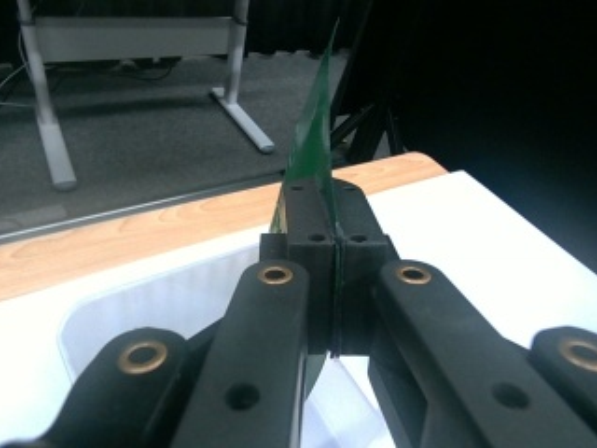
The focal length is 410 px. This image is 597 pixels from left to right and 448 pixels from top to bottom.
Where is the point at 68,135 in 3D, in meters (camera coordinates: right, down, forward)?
(-0.874, -0.336, 1.515)

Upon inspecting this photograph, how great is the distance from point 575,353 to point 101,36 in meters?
1.678

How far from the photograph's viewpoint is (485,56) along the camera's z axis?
3.693 ft

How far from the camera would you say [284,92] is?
2.157 meters

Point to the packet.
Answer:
(314, 140)

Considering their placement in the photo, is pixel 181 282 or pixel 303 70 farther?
pixel 303 70

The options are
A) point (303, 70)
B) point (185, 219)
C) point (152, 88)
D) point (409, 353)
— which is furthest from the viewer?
point (303, 70)

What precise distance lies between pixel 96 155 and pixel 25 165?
0.224 m

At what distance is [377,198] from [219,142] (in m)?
1.299

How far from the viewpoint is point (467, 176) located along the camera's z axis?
59.4 cm

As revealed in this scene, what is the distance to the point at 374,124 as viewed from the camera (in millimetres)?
1575

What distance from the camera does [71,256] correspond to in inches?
14.30

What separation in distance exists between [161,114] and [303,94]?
2.607 ft

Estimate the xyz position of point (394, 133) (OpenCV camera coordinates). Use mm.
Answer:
(360, -339, 1524)

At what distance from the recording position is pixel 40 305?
30.8 cm

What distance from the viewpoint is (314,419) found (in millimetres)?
291

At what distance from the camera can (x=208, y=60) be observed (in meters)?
2.233

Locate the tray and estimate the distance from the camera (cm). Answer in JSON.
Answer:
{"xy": [107, 312], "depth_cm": 22.9}

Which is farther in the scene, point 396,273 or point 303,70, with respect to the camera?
point 303,70
